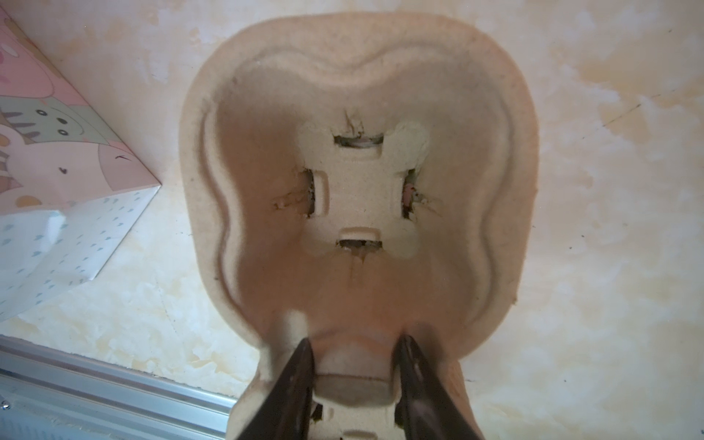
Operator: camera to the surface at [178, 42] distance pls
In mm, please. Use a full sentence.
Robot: The distance between the lens and the surface at [178, 42] is 150 millimeters.
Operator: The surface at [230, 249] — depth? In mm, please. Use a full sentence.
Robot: From the viewpoint of this photo, the surface at [230, 249] is 85 millimeters away.
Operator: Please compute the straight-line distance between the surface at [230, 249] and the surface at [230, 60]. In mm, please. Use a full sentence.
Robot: The estimated distance from the surface at [230, 60] to the surface at [230, 249] is 55 millimeters.
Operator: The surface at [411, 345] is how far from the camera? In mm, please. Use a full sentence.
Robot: From the viewpoint of this photo, the surface at [411, 345] is 82 millimeters away.
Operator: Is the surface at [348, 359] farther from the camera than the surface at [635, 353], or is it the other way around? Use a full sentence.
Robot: Of the surface at [348, 359] and the surface at [635, 353], the more remote from the camera is the surface at [635, 353].
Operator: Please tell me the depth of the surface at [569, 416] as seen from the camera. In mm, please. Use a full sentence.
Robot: The image puts the surface at [569, 416] at a depth of 166 millimeters.
